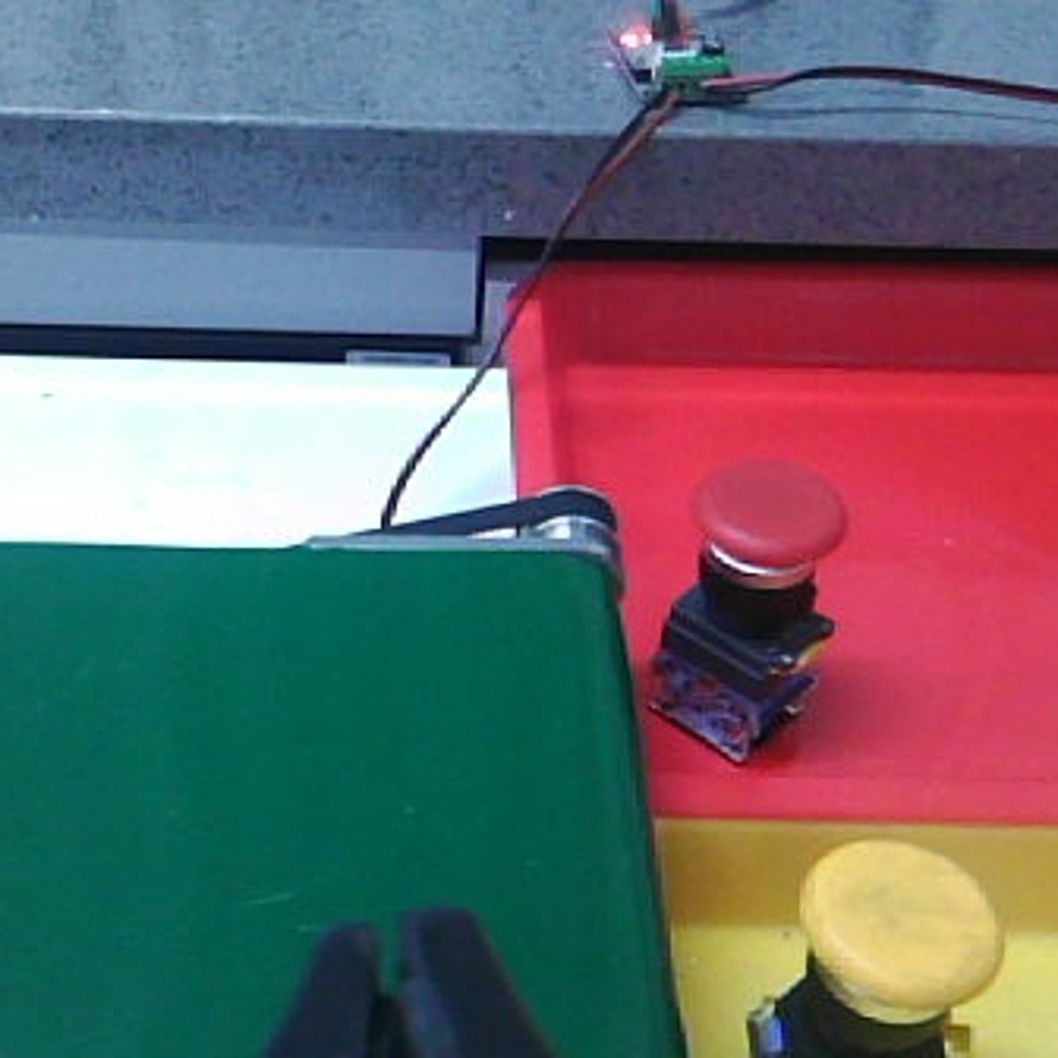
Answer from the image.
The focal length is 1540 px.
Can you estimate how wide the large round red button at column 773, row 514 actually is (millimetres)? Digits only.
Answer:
36
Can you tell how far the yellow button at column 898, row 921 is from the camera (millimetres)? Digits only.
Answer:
294
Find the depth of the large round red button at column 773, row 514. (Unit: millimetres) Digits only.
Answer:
381
